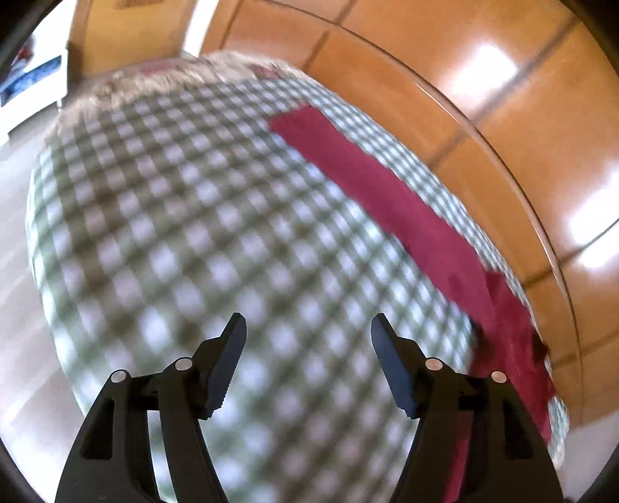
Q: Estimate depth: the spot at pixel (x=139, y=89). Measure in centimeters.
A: 15.4 cm
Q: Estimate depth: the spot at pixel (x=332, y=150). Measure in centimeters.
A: 23.3 cm
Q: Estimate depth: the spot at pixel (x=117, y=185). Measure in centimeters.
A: 11.3 cm
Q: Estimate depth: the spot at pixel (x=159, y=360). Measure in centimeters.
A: 8.9 cm
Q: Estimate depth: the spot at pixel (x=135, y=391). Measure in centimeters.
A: 5.7 cm
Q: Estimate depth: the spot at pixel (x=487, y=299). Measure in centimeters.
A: 24.6 cm
